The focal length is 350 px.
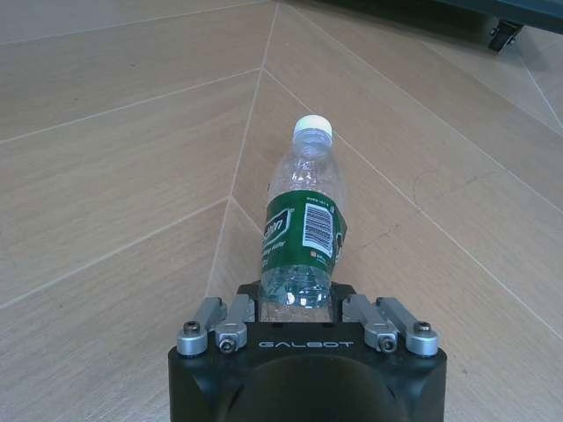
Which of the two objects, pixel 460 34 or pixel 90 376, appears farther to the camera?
pixel 460 34

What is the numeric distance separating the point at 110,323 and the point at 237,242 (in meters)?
0.106

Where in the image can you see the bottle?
(303,238)

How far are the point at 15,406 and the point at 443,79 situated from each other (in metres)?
0.555

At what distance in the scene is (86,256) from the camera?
247 mm

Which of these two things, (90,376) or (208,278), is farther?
(208,278)

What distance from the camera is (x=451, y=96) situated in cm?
45.2

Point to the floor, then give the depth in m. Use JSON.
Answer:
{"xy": [115, 176], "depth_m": 0.293}

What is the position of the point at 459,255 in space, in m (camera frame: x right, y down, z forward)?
(0.160, 0.036, 0.300)

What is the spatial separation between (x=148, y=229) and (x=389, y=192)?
22.1cm

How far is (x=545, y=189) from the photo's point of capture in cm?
37.6

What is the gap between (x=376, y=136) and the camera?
37.9cm

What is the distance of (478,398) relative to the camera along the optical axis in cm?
23.2

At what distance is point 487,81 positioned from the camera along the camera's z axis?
1.619 feet

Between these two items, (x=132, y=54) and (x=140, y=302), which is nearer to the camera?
(x=140, y=302)

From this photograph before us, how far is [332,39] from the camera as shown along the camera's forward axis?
1.581 ft

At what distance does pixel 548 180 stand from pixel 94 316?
0.469 metres

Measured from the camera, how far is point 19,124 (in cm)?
30.6

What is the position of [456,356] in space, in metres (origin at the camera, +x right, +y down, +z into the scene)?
(0.127, 0.102, 0.244)
